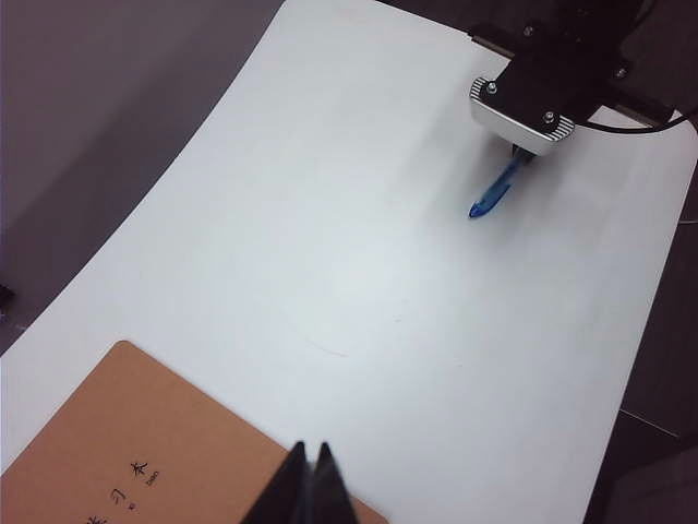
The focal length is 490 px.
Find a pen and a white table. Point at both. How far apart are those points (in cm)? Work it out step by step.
Pen: at (491, 194), depth ≈ 43.9 cm
White table: at (382, 306), depth ≈ 41.1 cm
Offset across the image ≈ 13.7 cm
Depth offset = 43.9 - 41.1 = 2.8 cm
Straight-line distance = sqrt(offset across the image^2 + depth offset^2) = sqrt(13.7^2 + 2.8^2) = 14.0 cm
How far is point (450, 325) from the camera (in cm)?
40.2
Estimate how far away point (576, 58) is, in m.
0.36
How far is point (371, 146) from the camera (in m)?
0.48
